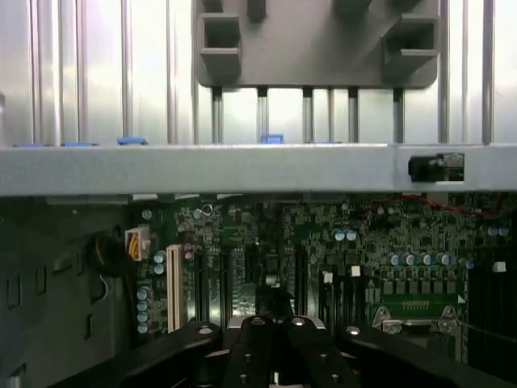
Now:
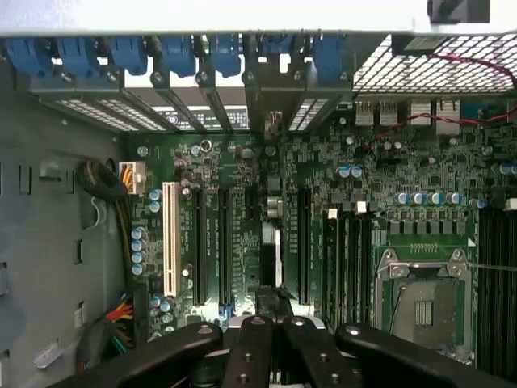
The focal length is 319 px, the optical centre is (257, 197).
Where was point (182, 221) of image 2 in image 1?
[185, 280]
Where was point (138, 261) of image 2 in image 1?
[143, 320]
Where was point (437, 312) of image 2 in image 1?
hidden
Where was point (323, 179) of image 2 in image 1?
[319, 240]
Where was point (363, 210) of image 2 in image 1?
[357, 274]
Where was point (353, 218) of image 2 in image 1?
[348, 278]
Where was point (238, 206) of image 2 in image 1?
[238, 266]
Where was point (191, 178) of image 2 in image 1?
[194, 240]
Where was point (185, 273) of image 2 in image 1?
hidden
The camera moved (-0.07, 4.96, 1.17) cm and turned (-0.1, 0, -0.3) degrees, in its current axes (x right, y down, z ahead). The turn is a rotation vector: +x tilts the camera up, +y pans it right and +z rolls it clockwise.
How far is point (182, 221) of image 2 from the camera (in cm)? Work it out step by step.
Match in image 1: (185, 280)
Lens distortion: small
With the camera's turn undone = (185, 280) rotated by (0.1, 0, 0.3) degrees = (185, 279)
Disparity in y = 279 − 221 = 58 px
Pixels from centre = 279 − 197 = 82 px
Depth = (focal length × move down − pixels from centre × move ahead) / disparity = (319 × 4.96 − 82 × 1.17) / 58 = (1582.24 − 95.94) / 58 = 1486.3 / 58 = 25.6 cm
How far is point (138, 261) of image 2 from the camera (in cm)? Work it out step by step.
Match in image 1: (143, 320)
Lens distortion: small
With the camera's turn undone = (143, 320) rotated by (0.1, 0, 0.3) degrees = (142, 319)
Disparity in y = 319 − 261 = 58 px
Pixels from centre = 319 − 197 = 122 px
Depth = (focal length × move down − pixels from centre × move ahead) / disparity = (319 × 4.96 − 122 × 1.17) / 58 = (1582.24 − 142.74) / 58 = 1439.5 / 58 = 24.8 cm
